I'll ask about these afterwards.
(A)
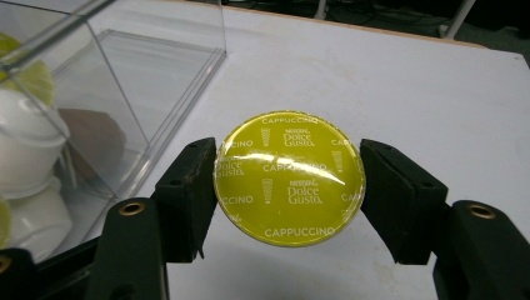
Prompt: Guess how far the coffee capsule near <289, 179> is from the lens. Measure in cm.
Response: 8.1 cm

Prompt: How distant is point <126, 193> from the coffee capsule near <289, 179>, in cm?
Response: 14.7 cm

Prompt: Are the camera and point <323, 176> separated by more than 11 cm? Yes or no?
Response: no

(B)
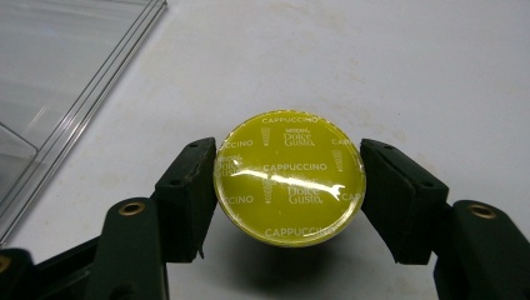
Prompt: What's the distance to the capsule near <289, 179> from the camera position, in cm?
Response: 8.1 cm

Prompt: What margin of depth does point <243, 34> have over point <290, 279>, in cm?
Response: 8.1 cm

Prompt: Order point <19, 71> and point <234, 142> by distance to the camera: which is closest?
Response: point <234, 142>

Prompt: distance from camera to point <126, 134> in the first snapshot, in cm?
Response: 17.5 cm

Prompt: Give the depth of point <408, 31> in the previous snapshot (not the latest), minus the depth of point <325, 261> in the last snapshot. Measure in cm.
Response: 135.1 cm

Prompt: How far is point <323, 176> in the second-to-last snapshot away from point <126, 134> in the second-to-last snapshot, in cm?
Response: 14.3 cm

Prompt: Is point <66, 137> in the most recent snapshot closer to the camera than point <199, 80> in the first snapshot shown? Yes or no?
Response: yes

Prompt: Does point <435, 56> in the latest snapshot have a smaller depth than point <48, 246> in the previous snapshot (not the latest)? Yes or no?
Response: no

